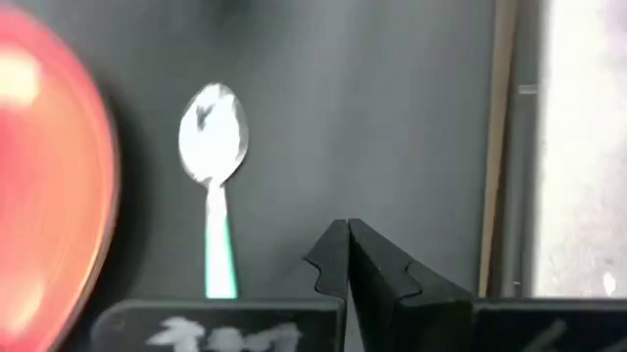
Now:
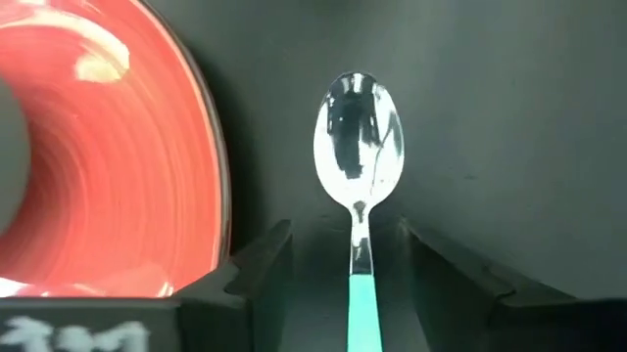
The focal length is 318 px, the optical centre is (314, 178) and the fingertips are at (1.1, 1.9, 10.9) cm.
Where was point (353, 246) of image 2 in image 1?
[208, 209]
